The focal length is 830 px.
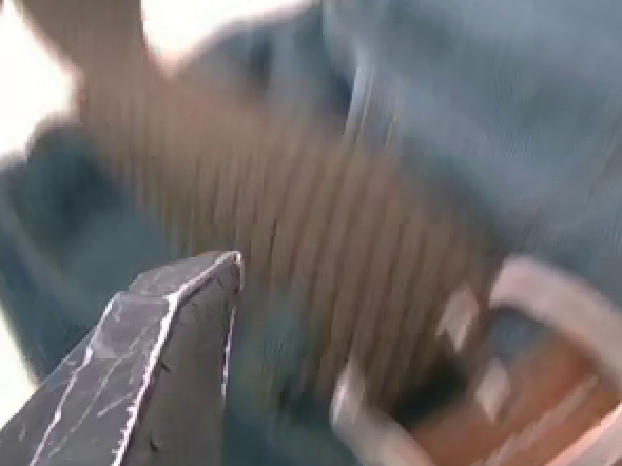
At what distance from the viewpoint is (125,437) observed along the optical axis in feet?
0.218

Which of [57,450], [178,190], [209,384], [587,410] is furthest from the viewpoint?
[178,190]

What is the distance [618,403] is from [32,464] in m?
0.100

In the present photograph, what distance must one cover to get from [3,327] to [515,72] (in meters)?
0.156

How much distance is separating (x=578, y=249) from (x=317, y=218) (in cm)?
6.0

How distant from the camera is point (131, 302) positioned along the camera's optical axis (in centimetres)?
8.3

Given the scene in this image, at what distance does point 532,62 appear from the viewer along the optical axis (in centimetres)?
23.6

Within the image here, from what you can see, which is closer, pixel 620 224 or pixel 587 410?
pixel 587 410

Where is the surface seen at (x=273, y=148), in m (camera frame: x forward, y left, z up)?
(0.169, 0.007, 0.017)

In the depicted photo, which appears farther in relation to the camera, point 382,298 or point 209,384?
point 382,298

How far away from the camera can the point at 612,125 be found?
20.5 cm

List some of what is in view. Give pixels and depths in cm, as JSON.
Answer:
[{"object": "buckle", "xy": [536, 401], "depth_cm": 14.0}]

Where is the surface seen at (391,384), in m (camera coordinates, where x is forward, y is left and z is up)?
(0.151, -0.015, -0.027)

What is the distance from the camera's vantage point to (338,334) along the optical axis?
0.504ft

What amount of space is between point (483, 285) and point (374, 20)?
14.3 cm

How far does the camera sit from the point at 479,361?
0.152m

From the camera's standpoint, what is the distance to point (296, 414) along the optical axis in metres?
0.157

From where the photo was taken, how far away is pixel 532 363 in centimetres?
14.6
